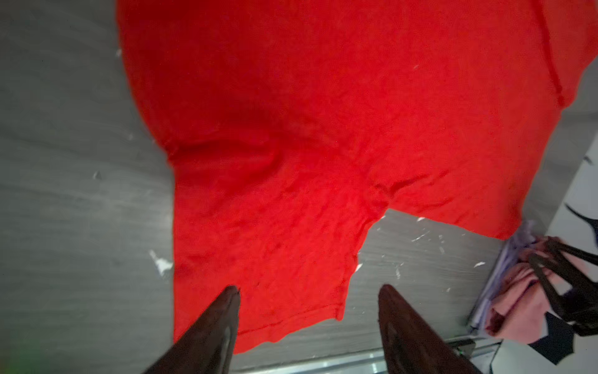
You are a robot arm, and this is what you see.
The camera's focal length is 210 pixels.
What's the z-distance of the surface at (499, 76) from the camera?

264 millimetres

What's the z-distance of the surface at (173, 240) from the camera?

148 millimetres

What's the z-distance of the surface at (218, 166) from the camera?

147 millimetres

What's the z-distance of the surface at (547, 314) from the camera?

400 millimetres

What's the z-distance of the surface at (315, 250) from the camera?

205 millimetres

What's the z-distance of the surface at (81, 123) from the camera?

113 millimetres

